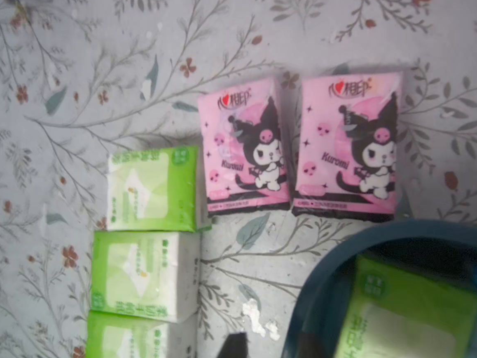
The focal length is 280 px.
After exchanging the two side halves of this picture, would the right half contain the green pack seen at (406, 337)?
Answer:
No.
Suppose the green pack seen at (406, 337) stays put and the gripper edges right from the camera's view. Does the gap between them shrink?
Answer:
Yes.
